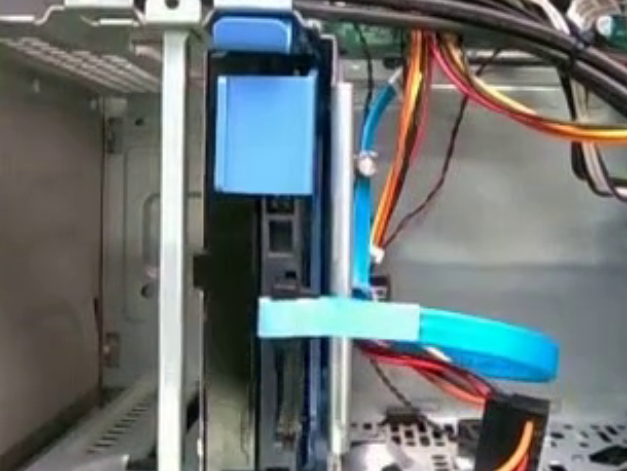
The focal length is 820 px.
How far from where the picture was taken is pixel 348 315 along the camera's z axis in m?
0.175

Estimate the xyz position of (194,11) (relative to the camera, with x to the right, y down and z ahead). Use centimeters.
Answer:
(-2.6, -4.9, 18.0)

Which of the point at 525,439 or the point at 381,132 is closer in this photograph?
the point at 525,439

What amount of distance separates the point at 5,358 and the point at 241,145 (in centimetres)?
10.5

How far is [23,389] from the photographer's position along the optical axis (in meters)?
0.249

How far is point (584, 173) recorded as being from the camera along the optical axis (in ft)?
0.909

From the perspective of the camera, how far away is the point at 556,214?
334 mm

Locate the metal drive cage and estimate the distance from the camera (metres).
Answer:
[132, 325], 0.342 metres

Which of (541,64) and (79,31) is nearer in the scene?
(79,31)

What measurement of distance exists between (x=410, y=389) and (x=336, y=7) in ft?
0.537

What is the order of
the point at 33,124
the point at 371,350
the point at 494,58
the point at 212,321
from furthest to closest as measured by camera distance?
the point at 494,58 → the point at 33,124 → the point at 371,350 → the point at 212,321

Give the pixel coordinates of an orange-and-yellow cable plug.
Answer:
(506,445)

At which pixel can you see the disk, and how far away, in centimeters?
(260,214), 18.7 centimeters

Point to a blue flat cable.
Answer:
(420,325)

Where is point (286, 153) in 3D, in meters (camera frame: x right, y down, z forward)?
(-0.006, -0.018, 0.181)

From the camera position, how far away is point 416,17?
25.1 cm

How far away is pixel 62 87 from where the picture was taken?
0.940 ft

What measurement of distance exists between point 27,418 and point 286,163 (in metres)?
0.128

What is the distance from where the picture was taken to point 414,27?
9.92 inches

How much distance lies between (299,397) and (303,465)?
1.8 cm

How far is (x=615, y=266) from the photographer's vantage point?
0.333 metres
